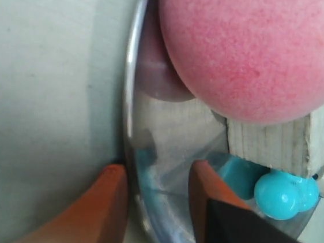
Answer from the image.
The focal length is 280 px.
**Question:** Give the fingertip-relative position of the pink ball seen at (256, 43), gripper frame. Answer in a sentence.
**Answer:** That's 0.030m right, 0.058m up and 0.009m back.

